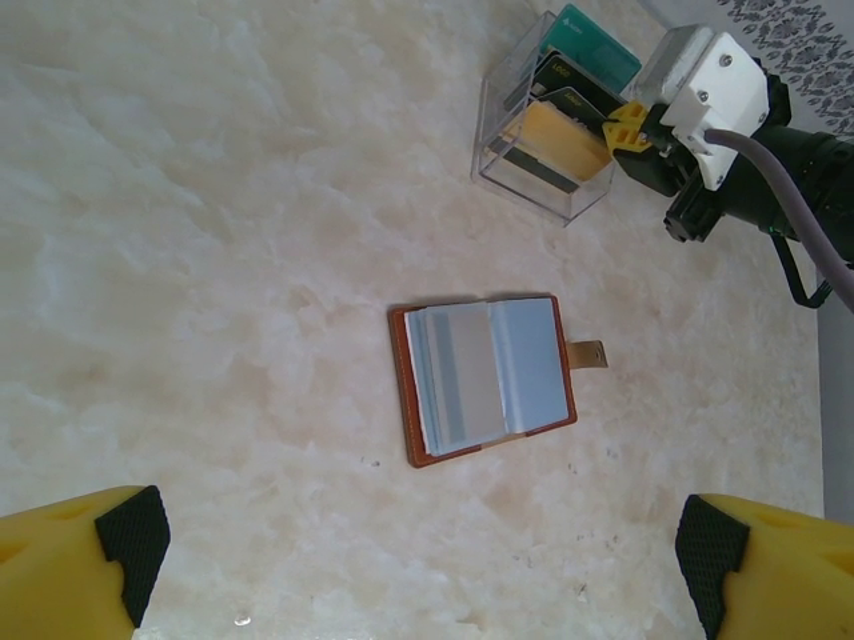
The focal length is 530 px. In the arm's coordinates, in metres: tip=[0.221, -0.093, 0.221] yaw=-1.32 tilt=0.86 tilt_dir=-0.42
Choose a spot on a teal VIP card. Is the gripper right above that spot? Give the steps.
Teal VIP card: at (577, 36)
Where the gripper would land: (178, 453)
Error right in the picture ≈ 0.233 m
Error up in the picture ≈ 0.296 m
Picture right, in the arm's axes = (cos(yaw), sin(yaw)) = (cos(-1.32), sin(-1.32)) = (0.248, -0.969)
Picture up, in the arm's axes = (-sin(yaw), cos(yaw)) = (0.969, 0.248)
Move = error right × picture right + error up × picture up = 0.233 × (0.248, -0.969) + 0.296 × (0.969, 0.248) = (0.345, -0.152) m
Target = tip + move = (0.221, -0.093) + (0.345, -0.152) = (0.566, -0.245) m
Length of the move = √(0.345² + (-0.152)²) = 0.377 m
Lined up (within 0.02 m)? 0.377 ≥ 0.02, so no
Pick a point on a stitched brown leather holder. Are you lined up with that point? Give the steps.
Stitched brown leather holder: at (419, 459)
Where the gripper would land: (178, 453)
Error right in the picture ≈ 0.142 m
Error up in the picture ≈ -0.006 m
Picture right, in the arm's axes = (cos(yaw), sin(yaw)) = (cos(-1.32), sin(-1.32)) = (0.248, -0.969)
Picture up, in the arm's axes = (-sin(yaw), cos(yaw)) = (0.969, 0.248)
Move = error right × picture right + error up × picture up = 0.142 × (0.248, -0.969) + (-0.006) × (0.969, 0.248) = (0.029, -0.139) m
Target = tip + move = (0.221, -0.093) + (0.029, -0.139) = (0.250, -0.232) m
Length of the move = √(0.029² + (-0.139)²) = 0.142 m
Lined up (within 0.02 m)? 0.142 ≥ 0.02, so no
